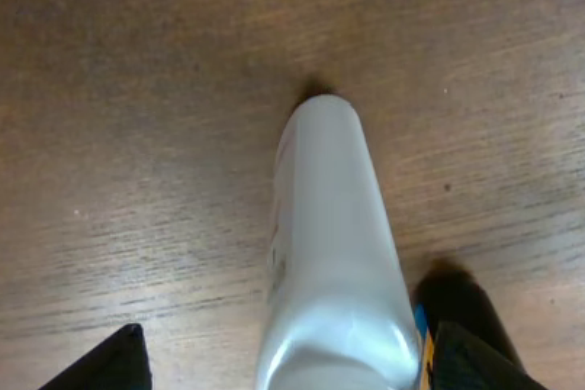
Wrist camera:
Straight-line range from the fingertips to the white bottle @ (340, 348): 1.5 centimetres.
